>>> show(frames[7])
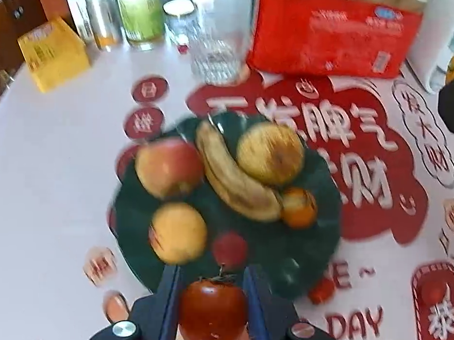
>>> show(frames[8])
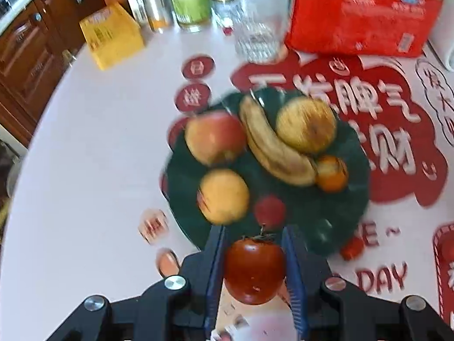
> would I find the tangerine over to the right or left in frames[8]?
right
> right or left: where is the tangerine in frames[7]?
right
